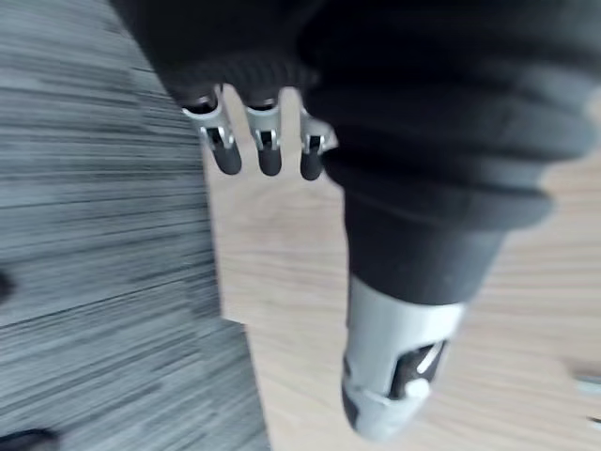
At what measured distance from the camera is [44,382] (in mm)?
446

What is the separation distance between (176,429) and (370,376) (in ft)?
2.088

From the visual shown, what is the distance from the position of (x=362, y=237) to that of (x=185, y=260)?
617 millimetres

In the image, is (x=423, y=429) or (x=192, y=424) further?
(x=192, y=424)

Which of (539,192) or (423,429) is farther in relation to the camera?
(423,429)

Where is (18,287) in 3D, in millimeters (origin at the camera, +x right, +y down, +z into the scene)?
(-448, 86, 436)

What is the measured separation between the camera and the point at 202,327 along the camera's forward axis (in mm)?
633

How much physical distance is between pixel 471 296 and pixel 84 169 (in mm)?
634

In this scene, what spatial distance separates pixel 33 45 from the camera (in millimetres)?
472

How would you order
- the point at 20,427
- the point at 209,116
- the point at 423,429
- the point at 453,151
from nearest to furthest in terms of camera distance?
the point at 453,151 → the point at 209,116 → the point at 423,429 → the point at 20,427

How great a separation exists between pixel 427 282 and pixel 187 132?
699 millimetres

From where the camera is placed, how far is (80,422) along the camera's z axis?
18.59 inches

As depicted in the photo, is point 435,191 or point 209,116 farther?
point 209,116

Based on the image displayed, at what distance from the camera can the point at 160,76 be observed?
0.228 ft

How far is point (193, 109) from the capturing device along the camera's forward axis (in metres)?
0.107

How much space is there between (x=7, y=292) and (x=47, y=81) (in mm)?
356

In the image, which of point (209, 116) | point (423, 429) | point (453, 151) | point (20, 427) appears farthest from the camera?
point (20, 427)

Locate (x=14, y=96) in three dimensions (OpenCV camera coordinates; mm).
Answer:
(-474, -220, 453)

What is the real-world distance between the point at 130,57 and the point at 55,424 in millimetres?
677

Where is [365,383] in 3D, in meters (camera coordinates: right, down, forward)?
(0.026, 0.068, 0.128)

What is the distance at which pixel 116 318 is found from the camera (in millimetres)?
525

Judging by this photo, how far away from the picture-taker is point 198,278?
63.6 centimetres

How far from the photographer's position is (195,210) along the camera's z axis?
2.123 ft
